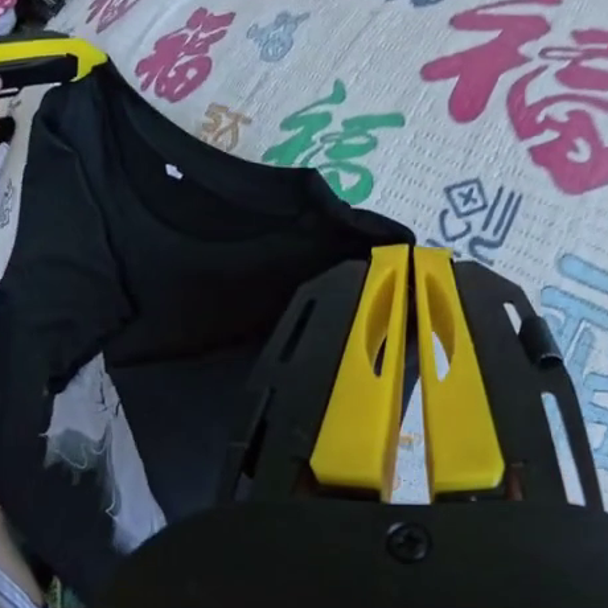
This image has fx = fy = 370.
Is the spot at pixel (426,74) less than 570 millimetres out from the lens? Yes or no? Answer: Yes.
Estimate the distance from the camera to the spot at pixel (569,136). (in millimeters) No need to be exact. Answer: By my estimate, the spot at pixel (569,136) is 200 millimetres from the camera.
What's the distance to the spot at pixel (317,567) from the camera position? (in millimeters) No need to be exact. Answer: Relative to the camera, the spot at pixel (317,567) sits at a depth of 48 millimetres.
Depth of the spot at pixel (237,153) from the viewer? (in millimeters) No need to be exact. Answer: The camera is separated from the spot at pixel (237,153) by 297 millimetres.
